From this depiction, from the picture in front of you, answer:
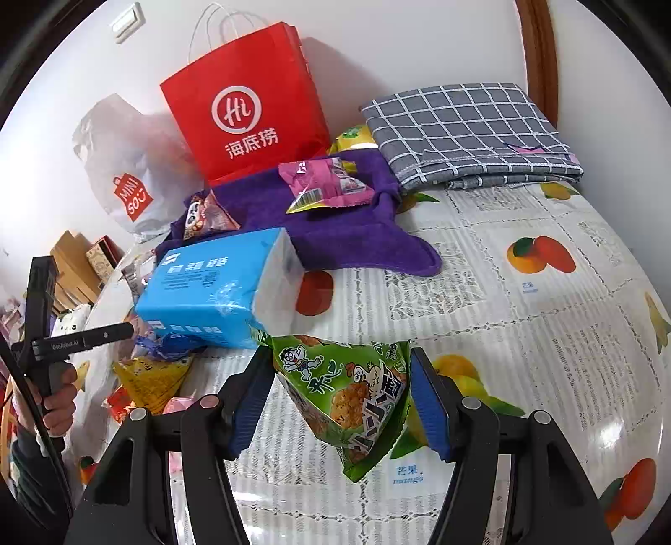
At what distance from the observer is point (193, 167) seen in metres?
0.406

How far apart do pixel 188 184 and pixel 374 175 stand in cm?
35.1

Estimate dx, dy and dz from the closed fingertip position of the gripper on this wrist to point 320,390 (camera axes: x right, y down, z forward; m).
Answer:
(-0.009, 0.003, -0.039)

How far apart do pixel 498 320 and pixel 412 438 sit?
10.6 cm

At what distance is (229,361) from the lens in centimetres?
20.0

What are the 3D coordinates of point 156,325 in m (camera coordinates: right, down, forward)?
(-0.181, 0.039, 0.205)

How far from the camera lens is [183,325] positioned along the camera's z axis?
0.193 metres

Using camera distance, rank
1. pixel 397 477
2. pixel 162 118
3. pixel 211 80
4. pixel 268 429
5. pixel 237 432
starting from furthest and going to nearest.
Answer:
pixel 162 118 → pixel 211 80 → pixel 268 429 → pixel 397 477 → pixel 237 432

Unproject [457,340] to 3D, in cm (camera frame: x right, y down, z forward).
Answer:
(8.2, 3.9, 16.7)

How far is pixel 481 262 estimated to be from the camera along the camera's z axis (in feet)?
0.678

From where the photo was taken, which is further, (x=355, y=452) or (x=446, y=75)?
(x=446, y=75)

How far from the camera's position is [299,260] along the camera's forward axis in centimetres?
23.8

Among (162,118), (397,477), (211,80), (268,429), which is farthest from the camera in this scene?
(162,118)

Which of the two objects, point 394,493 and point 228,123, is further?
point 228,123

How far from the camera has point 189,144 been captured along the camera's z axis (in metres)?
0.344

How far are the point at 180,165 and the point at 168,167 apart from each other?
2.7cm

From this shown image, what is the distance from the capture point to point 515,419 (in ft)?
0.212

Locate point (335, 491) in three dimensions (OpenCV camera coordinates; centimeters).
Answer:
(-0.3, 12.2, 11.7)

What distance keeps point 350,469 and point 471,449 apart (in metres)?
0.062

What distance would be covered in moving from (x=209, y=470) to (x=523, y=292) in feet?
0.747

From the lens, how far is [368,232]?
21.4 centimetres

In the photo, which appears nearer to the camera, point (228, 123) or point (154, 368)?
point (154, 368)

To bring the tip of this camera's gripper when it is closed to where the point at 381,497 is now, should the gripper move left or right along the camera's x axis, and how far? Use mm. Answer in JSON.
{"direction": "right", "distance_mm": 22}

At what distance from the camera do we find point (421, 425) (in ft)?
0.441

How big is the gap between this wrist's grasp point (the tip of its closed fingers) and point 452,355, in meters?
0.082

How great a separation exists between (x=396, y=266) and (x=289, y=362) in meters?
0.148

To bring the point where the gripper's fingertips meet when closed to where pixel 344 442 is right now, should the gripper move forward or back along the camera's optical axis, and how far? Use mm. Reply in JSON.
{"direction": "back", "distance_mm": 40}
